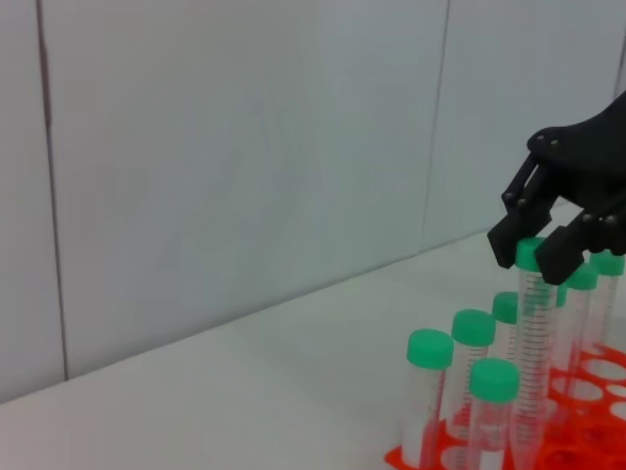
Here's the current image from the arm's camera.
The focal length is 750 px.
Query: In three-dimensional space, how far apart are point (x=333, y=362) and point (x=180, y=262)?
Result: About 13.8cm.
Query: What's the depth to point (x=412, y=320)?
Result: The depth is 63.0cm.
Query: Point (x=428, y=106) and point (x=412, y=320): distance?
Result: I'd say 21.4cm.
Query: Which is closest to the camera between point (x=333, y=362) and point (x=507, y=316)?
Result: I'd say point (x=507, y=316).
